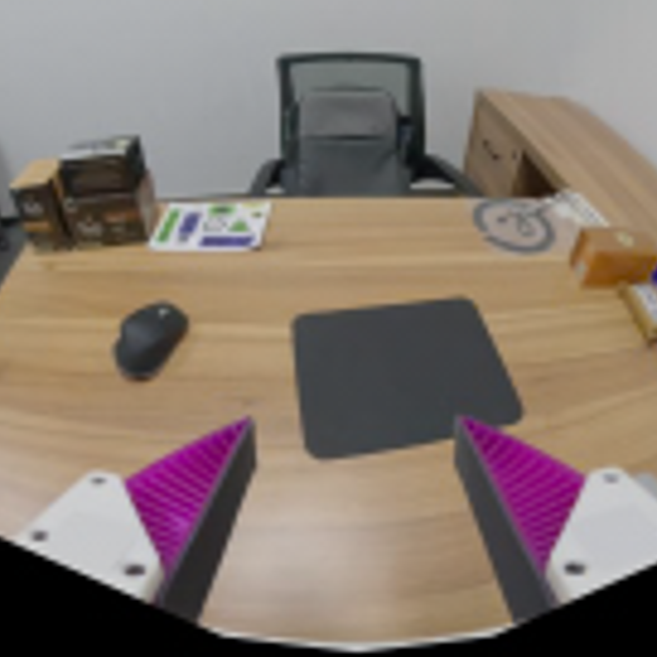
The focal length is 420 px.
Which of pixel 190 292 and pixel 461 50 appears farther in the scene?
pixel 461 50

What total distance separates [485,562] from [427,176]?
1.09 meters

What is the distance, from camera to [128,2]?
3.920 feet

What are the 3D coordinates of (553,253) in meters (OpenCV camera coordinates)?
(0.388, -0.120, 0.651)

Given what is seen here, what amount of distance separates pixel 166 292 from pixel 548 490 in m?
0.58

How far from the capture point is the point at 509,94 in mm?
1251

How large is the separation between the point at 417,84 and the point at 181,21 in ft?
3.46

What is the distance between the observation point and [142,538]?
0.269 feet

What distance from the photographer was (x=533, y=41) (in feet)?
4.45

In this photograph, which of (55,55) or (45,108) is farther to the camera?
(45,108)

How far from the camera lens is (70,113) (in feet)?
5.04

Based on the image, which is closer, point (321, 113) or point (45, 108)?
point (321, 113)

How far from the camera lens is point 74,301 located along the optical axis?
570 millimetres

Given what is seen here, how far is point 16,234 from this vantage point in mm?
1888

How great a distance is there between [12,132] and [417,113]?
6.657 ft

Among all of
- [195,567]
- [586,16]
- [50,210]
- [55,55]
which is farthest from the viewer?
[55,55]

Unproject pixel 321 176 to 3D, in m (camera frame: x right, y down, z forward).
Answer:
(-0.022, -0.387, 1.033)

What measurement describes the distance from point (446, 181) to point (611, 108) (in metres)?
0.75

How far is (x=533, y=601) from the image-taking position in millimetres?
69

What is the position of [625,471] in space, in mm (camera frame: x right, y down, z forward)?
(348, 188, 393)

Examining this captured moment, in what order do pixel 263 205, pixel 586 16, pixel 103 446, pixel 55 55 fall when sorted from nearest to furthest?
1. pixel 103 446
2. pixel 263 205
3. pixel 586 16
4. pixel 55 55

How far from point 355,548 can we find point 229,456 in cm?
29.5

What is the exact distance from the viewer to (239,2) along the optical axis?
1.27 metres
